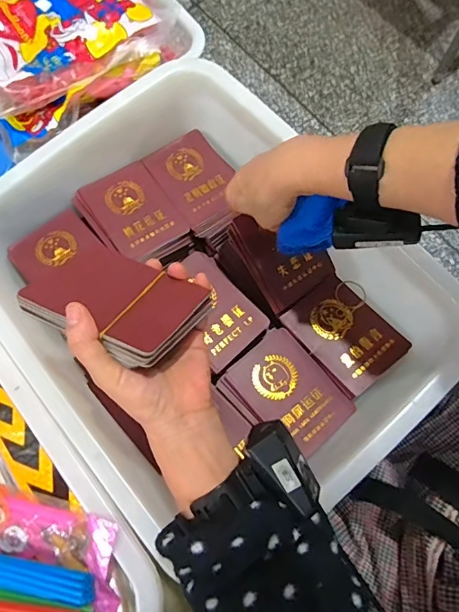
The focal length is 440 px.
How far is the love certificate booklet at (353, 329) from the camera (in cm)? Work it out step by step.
Edges: (308, 293), (384, 373)
Physical size ≈ 12.3 cm
Apparent size = √((384 − 308)² + (373 − 293)²) = 110 px
Distance = focal length × physical size ÷ apparent size = 440 × 12.3 ÷ 110 = 49.2 cm
